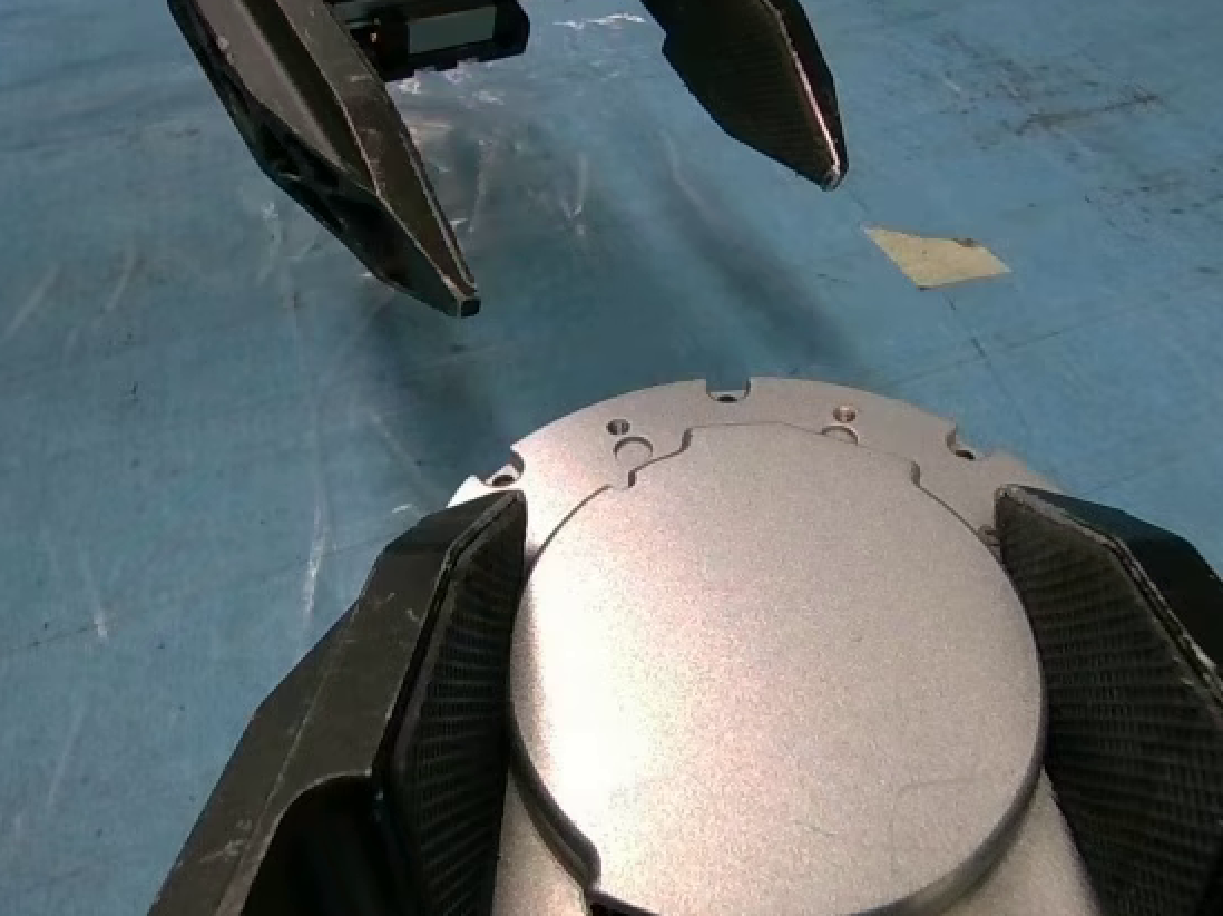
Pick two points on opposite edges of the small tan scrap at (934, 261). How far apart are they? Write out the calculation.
Actual span ~ 3.0 cm
Endpoints: (884, 255), (1008, 272)
Span in the image = sqrt((1008 - 884)**2 + (272 - 255)**2) = 125 px
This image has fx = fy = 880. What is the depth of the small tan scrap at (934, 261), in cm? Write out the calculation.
Depth = focal length * actual span / span in the image = 880 * 3.0 / 125 = 21.1 cm
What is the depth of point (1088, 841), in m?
0.078
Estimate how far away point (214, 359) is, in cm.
18.9
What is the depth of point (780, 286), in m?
0.207
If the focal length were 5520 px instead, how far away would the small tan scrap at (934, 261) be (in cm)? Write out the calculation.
Depth = focal length * actual span / span in the image = 5520 * 3.0 / 125 = 132.5 cm
